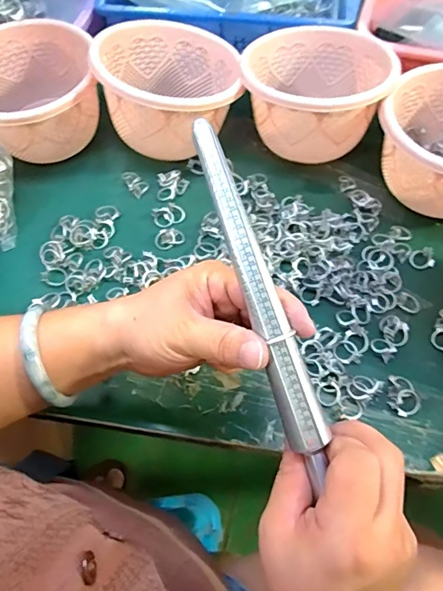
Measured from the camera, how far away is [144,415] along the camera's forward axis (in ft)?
1.140

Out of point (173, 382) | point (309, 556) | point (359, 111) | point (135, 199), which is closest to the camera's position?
point (309, 556)

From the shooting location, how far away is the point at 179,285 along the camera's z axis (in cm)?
26.4

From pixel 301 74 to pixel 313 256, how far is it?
0.233 metres

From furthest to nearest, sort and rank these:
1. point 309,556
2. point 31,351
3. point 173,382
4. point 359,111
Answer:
point 359,111
point 173,382
point 31,351
point 309,556

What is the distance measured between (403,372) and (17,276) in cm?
34.9

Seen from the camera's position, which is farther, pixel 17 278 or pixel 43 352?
pixel 17 278

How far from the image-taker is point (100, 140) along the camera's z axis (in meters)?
0.486

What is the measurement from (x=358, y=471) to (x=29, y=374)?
191mm

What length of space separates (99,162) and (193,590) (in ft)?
1.348

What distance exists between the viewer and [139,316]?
26.0cm

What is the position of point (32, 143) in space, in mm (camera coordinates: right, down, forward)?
(-192, -154, 448)

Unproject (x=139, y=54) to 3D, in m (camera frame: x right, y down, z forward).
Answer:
(-0.089, -0.263, 0.481)

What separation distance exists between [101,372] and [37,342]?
43mm

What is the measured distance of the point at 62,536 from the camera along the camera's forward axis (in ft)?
0.616

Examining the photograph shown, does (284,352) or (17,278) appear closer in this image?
(284,352)

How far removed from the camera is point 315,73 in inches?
19.54

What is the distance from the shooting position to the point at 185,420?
34.2cm

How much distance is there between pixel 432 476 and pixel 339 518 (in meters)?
0.158

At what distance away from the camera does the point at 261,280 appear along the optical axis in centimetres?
23.3

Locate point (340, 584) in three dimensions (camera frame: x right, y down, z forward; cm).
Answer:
(5.3, 12.7, 19.4)

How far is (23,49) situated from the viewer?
48.8cm

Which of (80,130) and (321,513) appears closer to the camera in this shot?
(321,513)
